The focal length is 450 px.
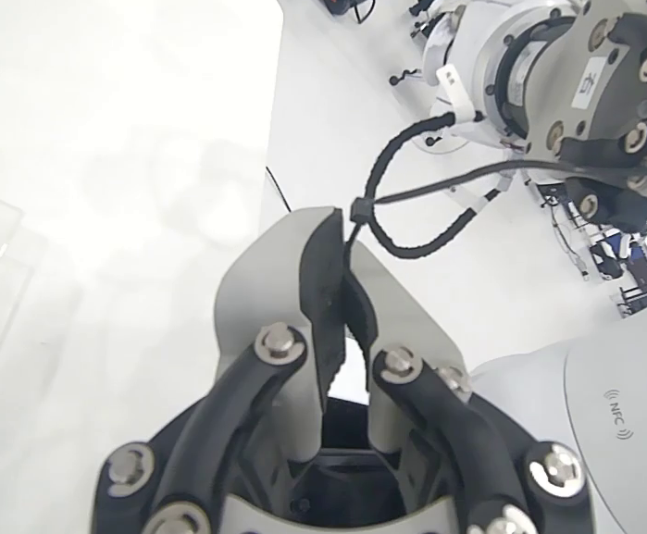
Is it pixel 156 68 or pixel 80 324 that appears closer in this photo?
pixel 80 324

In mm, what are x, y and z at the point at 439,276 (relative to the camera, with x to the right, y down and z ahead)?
(664, 53, 2512)

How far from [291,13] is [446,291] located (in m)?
1.75

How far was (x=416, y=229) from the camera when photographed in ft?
8.10

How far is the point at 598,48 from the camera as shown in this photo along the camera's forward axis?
153 mm

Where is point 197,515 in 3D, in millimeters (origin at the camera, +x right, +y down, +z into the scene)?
(-18, 35, 63)

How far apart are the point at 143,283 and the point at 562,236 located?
17.014 ft

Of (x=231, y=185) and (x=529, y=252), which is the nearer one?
(x=231, y=185)

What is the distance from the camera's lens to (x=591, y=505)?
66 millimetres

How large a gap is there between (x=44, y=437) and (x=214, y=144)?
0.26 meters

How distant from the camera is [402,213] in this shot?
95.23 inches

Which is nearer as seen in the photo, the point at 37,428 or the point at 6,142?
the point at 37,428

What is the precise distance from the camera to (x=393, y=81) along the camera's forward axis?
3.01 meters

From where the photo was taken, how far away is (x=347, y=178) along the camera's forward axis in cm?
211.1

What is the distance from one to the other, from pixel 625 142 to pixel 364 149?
2.31m

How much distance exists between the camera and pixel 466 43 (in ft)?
0.83

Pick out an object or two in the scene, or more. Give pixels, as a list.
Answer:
- zip tie (358,211)

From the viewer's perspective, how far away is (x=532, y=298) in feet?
11.08
